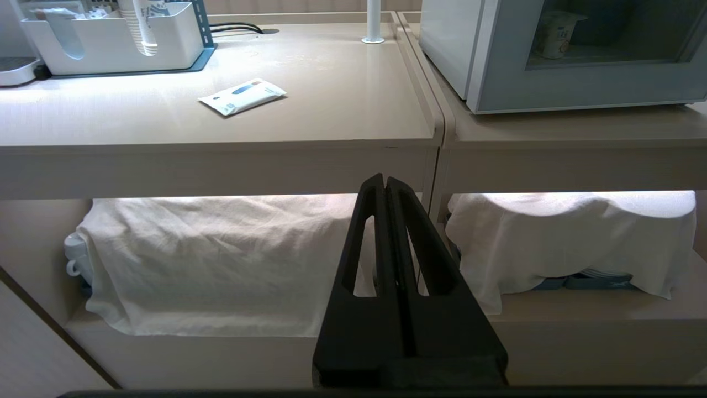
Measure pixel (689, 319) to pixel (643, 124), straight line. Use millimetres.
611 mm
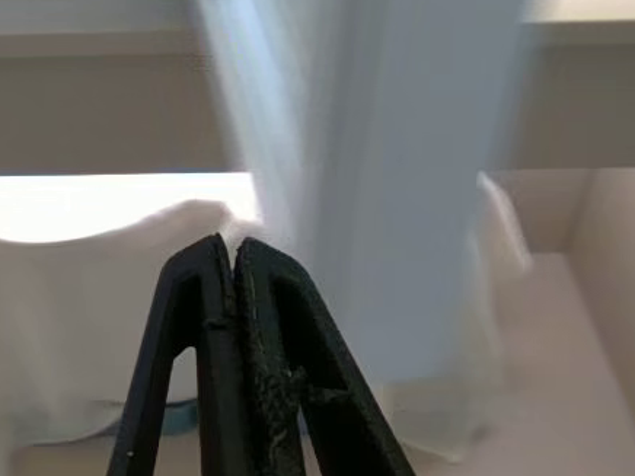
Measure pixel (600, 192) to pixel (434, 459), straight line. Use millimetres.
340 mm
